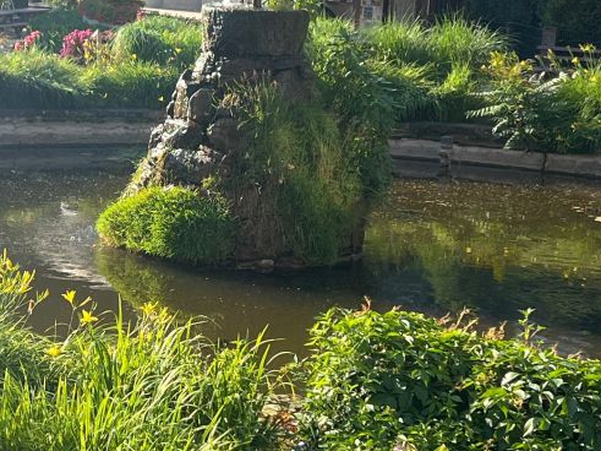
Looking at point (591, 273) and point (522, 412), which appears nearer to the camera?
point (522, 412)

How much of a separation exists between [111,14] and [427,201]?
19.2 m

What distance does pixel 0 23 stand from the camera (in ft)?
118

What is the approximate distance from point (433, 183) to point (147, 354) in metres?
10.5

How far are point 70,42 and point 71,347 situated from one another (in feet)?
49.5

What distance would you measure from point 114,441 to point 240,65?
6631 millimetres

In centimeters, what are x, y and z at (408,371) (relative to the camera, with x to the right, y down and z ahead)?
(37, 51, 612)

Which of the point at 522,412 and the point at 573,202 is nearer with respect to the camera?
the point at 522,412

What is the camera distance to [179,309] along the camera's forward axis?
1082cm

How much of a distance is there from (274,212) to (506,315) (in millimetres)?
2024

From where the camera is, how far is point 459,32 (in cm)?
2035

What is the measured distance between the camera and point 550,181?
56.8ft

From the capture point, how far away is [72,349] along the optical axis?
23.7 ft

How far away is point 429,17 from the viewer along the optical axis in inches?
1158

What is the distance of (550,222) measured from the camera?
14793 millimetres

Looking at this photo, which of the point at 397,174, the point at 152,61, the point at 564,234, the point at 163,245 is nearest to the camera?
the point at 163,245

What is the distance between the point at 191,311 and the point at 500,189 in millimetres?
6558

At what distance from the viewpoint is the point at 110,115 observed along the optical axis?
19.5 metres

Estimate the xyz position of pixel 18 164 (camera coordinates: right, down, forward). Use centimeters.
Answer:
(-286, -62, 1760)

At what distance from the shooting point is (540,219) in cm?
1491

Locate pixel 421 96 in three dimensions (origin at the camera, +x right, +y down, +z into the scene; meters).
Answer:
(1.26, -1.35, 18.45)

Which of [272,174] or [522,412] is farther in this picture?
[272,174]

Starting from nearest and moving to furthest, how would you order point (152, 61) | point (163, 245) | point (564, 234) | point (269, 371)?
point (269, 371) → point (163, 245) → point (564, 234) → point (152, 61)
